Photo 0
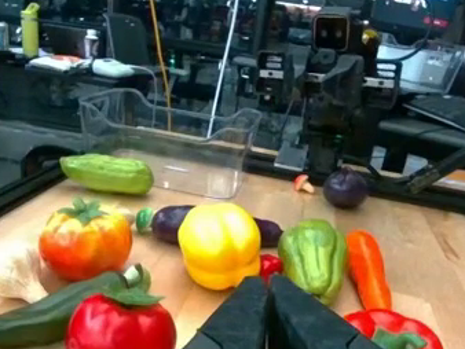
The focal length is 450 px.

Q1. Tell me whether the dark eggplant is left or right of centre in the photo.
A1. Right.

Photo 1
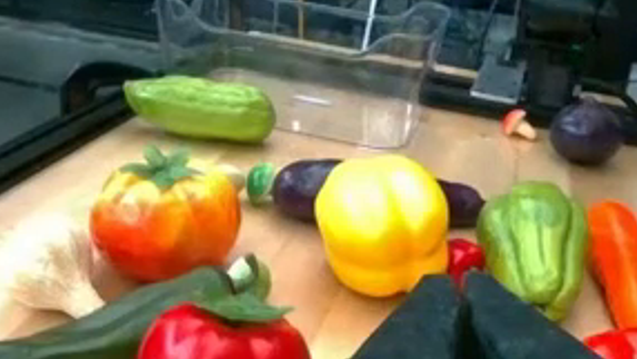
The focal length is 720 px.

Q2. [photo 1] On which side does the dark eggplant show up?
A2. Right.

